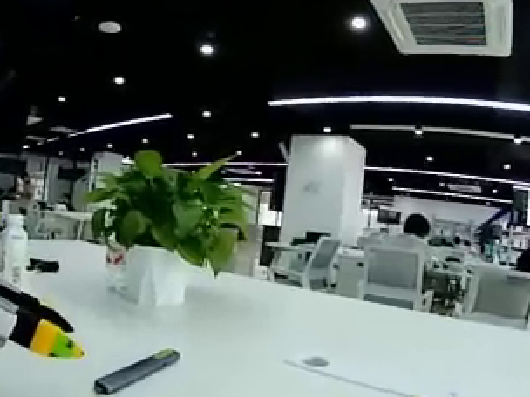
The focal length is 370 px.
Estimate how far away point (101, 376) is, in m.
0.40
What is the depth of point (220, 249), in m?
0.78
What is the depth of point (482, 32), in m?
1.81
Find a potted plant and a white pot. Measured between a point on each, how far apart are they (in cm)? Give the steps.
Potted plant: at (173, 220), depth ≈ 68.4 cm
White pot: at (154, 275), depth ≈ 74.8 cm
Difference across the image ≈ 12.3 cm
Depth difference = 74.8 - 68.4 = 6.4 cm
Straight-line distance = sqrt(difference across the image^2 + depth difference^2) = sqrt(12.3^2 + 6.4^2) = 13.9 cm
